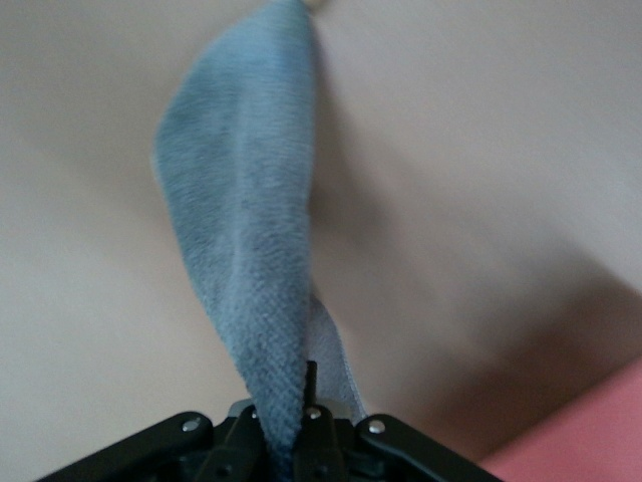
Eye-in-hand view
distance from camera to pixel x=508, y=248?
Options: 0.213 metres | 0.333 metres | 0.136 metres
0.213 metres
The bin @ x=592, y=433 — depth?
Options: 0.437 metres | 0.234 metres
0.234 metres
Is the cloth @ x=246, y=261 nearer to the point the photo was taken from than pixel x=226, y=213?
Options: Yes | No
Yes
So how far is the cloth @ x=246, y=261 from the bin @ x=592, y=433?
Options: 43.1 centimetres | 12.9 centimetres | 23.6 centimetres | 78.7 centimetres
23.6 centimetres
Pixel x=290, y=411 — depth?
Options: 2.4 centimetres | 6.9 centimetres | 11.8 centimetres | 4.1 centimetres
11.8 centimetres
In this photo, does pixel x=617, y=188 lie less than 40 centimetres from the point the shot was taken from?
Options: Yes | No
Yes
